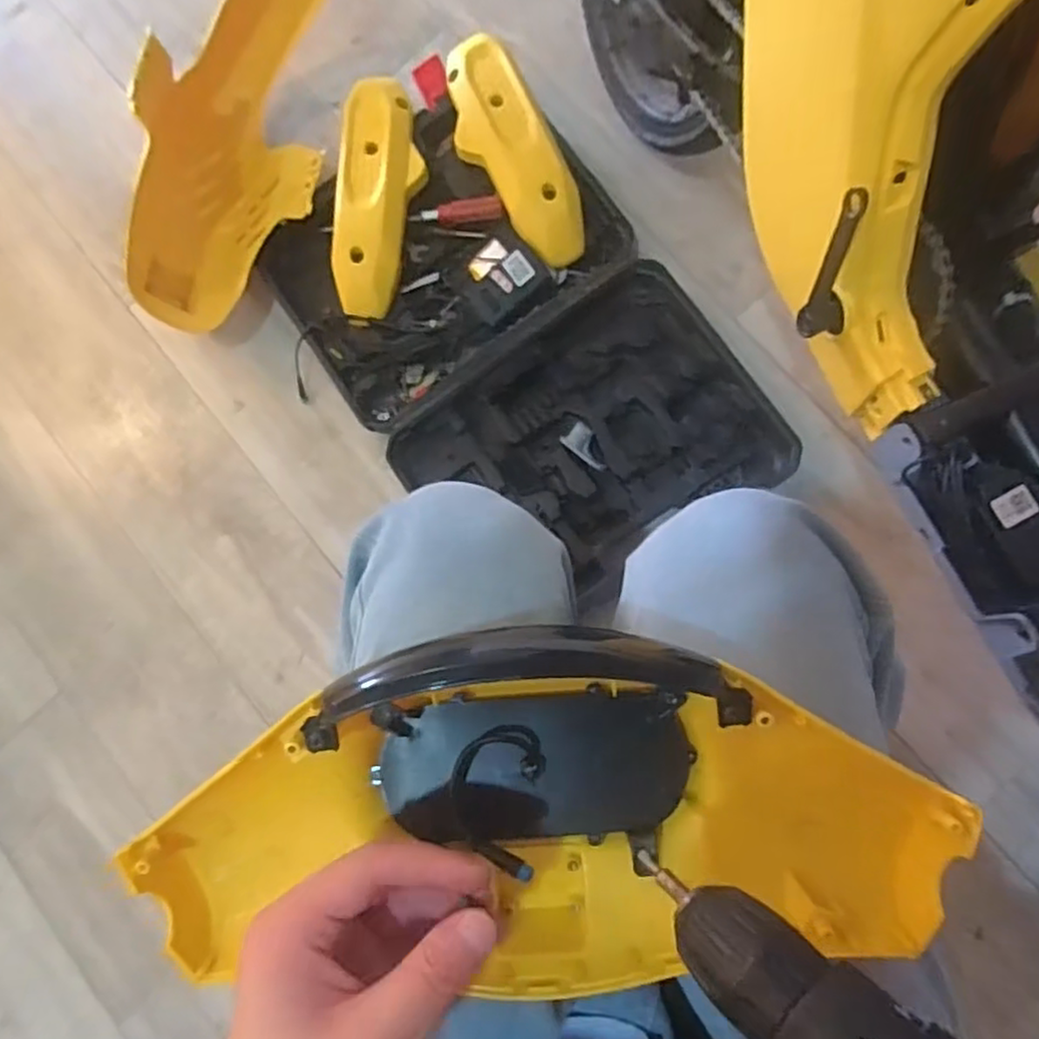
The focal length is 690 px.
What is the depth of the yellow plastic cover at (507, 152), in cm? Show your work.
Endpoints: (453, 48), (573, 264)
Actual span ≈ 31.0 cm
Span in pixels = √((573 - 453)² + (264 - 48)²) = 247 px
Distance from the camera = focal length · actual span / span in pixels = 690 · 31.0 / 247 = 86.6 cm
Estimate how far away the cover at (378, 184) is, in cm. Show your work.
Endpoints: (390, 77), (368, 321)
Actual span ≈ 31.7 cm
Span in pixels = √((390 - 368)² + (321 - 77)²) = 245 px
Distance from the camera = focal length · actual span / span in pixels = 690 · 31.7 / 245 = 89.3 cm
